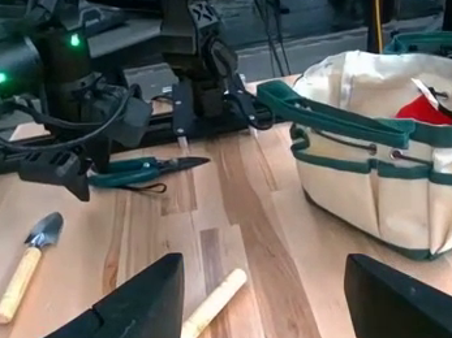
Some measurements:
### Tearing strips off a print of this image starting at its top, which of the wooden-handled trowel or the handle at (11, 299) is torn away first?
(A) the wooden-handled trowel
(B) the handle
(A)

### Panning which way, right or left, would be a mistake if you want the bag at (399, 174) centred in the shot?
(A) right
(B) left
(B)

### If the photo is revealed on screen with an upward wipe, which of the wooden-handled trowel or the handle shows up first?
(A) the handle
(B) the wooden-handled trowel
(A)

